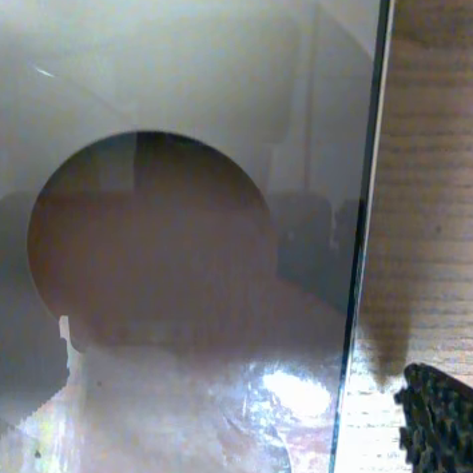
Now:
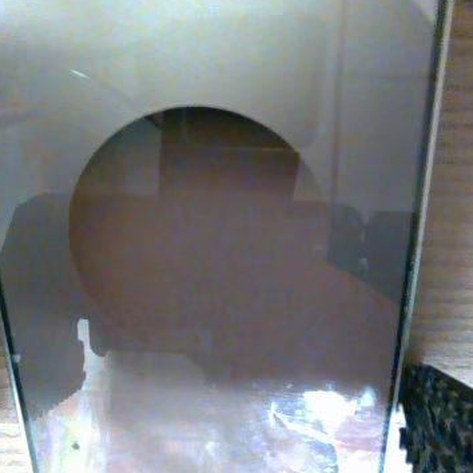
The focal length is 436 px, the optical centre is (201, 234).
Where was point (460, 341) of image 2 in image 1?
[406, 348]
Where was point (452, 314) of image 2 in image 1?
[398, 324]
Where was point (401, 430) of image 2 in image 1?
moved
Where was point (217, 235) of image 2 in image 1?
[173, 252]
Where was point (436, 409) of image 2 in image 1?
on the gripper
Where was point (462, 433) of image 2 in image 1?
on the gripper
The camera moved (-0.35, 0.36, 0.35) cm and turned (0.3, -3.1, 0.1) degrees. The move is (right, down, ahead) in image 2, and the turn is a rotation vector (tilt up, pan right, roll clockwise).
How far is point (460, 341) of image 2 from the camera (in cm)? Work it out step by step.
In image 1: (406, 348)
Lens distortion: small
Corrected for the turn = (406, 348) rotated by (-0.3, 3.1, -0.1) degrees = (436, 353)
Shift in x = 436 - 460 = -24 px
Pixels from centre = 436 - 201 = 235 px
Depth = (focal length · move right - pixels from centre · move ahead) / shift = (436 · (-0.35) - 235 · 0.35) / (-24) = (-152.6 - 82.25) / (-24) = -234.85 / (-24) = 9.8 cm
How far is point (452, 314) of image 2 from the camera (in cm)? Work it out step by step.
In image 1: (398, 324)
Lens distortion: small
Corrected for the turn = (398, 324) rotated by (-0.3, 3.1, -0.1) degrees = (428, 328)
Shift in x = 428 - 452 = -24 px
Pixels from centre = 428 - 201 = 227 px
Depth = (focal length · move right - pixels from centre · move ahead) / shift = (436 · (-0.35) - 227 · 0.35) / (-24) = (-152.6 - 79.45) / (-24) = -232.05 / (-24) = 9.7 cm
